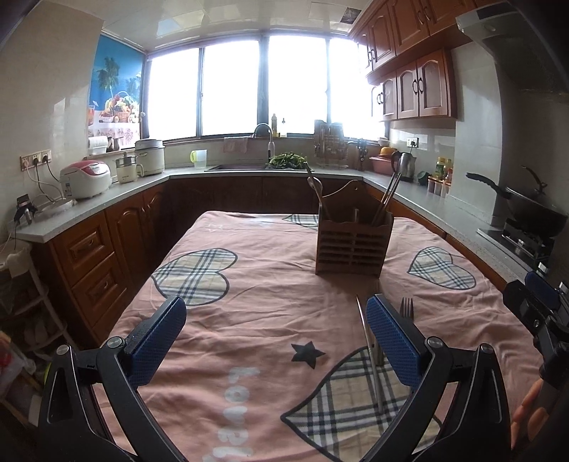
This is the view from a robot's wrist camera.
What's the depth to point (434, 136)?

I'd estimate 1.19 m.

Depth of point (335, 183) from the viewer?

Its depth is about 1.46 m.

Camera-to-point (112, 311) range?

That's 0.87 m.

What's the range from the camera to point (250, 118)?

Close to 1.98 m.

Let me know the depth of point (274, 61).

I'd estimate 1.73 m.

